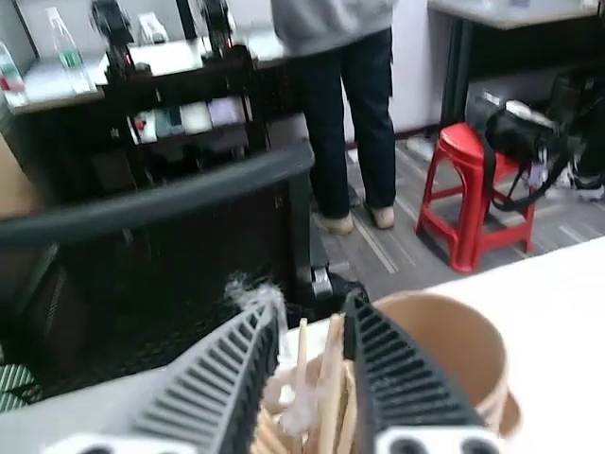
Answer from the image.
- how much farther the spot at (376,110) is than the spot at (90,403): 1069 millimetres.
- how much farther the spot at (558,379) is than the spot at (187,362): 257 millimetres.
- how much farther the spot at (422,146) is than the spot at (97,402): 1923 millimetres.
